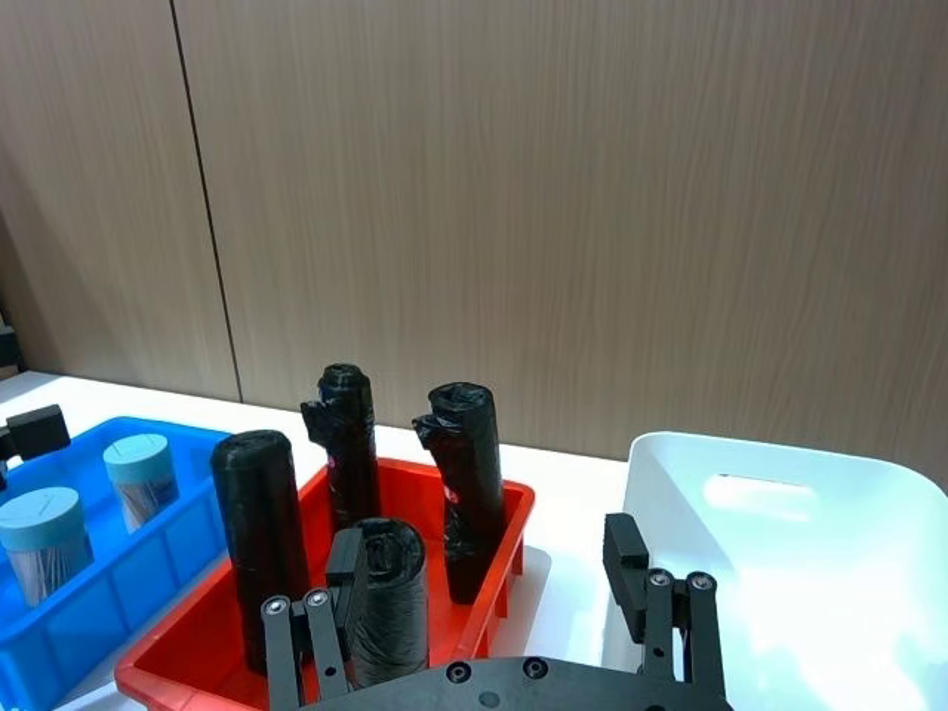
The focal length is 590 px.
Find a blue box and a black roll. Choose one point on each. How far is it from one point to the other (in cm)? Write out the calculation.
Blue box: pixel (54, 643), depth ~ 34.9 cm
Black roll: pixel (255, 482), depth ~ 32.8 cm
Gap in the image plane ~ 16.5 cm
Depth gap = 34.9 - 32.8 = 2.1 cm
Straight-line distance = sqrt(gap in the image plane**2 + depth gap**2) = sqrt(16.5**2 + 2.1**2) = 16.6 cm
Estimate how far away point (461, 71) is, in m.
0.536
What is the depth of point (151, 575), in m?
0.417
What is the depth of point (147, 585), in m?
0.414
